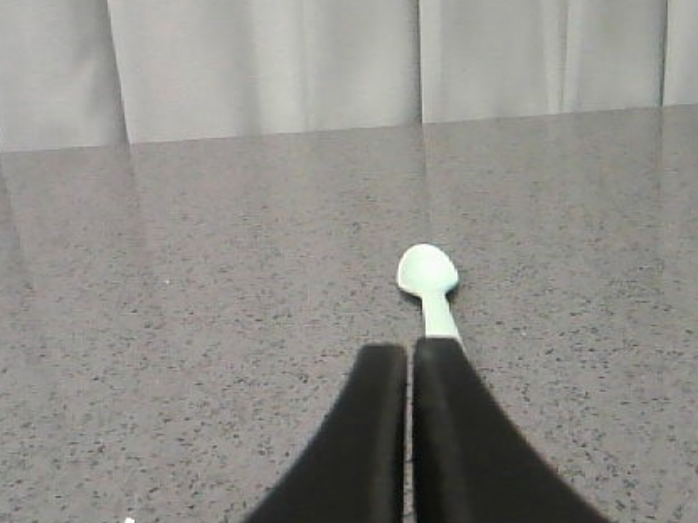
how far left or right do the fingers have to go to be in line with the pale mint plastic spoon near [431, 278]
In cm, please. right by 1.8 centimetres
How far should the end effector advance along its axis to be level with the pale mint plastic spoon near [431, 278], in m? about 0.289 metres
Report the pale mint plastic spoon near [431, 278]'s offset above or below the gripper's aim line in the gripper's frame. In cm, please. down by 13.1 centimetres
